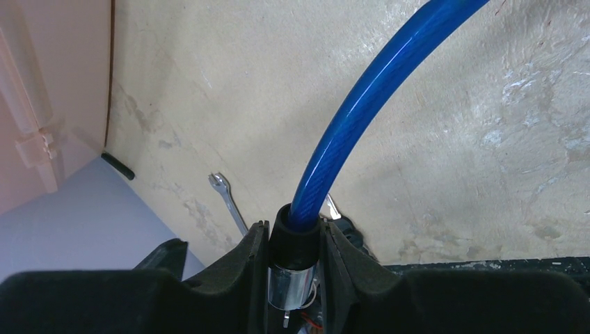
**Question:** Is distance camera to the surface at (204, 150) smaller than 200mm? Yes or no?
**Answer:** no

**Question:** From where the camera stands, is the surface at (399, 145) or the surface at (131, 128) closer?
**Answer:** the surface at (399, 145)

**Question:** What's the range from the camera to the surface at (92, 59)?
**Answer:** 333mm

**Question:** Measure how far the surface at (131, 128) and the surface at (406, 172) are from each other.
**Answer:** 423mm

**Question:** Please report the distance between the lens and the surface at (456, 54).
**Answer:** 168mm

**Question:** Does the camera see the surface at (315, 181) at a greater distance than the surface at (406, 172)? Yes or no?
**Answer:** no

